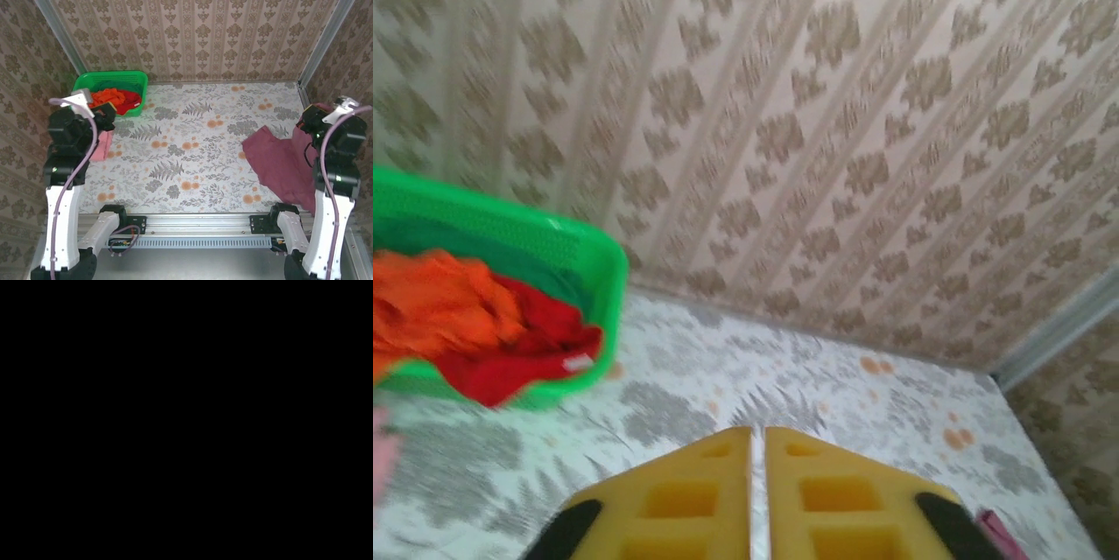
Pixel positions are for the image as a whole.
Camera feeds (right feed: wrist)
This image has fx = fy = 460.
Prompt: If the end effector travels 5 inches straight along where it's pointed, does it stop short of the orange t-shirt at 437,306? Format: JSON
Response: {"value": true}

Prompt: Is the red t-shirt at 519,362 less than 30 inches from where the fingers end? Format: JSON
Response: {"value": true}

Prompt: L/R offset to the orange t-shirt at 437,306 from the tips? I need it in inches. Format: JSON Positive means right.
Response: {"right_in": -11.0}

